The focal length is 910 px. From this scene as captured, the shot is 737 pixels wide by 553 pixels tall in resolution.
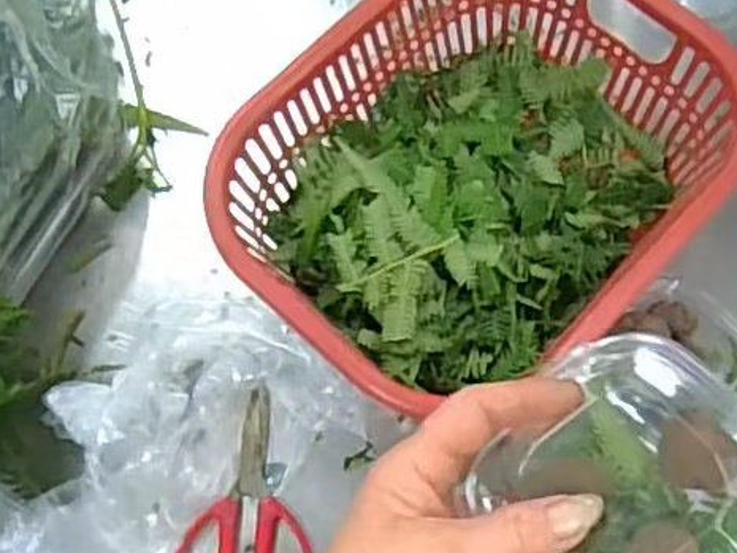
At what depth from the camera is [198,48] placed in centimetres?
82.9

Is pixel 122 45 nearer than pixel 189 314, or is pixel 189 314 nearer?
pixel 189 314

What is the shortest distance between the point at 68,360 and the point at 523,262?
357 mm

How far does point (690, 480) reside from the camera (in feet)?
1.159

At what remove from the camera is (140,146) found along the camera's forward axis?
2.576 ft

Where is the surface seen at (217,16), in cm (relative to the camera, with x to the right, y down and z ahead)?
(-13.1, -22.9, 84.0)

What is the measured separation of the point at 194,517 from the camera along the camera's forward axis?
650 millimetres

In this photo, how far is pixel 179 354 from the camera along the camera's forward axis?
683 millimetres

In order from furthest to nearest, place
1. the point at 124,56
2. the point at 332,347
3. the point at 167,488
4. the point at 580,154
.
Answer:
the point at 124,56
the point at 580,154
the point at 167,488
the point at 332,347

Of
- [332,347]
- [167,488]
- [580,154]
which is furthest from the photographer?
[580,154]

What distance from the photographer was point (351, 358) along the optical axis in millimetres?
591

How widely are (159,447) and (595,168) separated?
39.7 cm

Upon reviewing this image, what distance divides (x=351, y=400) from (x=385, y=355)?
0.053m

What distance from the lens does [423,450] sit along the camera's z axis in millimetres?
345

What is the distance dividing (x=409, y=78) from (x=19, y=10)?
29.2cm

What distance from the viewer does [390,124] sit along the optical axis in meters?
0.722

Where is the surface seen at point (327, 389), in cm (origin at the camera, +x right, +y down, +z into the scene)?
(-2.8, 7.9, 64.2)

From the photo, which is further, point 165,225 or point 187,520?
point 165,225

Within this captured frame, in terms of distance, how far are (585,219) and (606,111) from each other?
0.105 metres

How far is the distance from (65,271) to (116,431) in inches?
6.21

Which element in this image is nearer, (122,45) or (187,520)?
(187,520)

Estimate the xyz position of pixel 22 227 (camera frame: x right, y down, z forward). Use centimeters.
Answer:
(-24.6, -3.4, 68.6)

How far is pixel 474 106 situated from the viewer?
0.737 meters
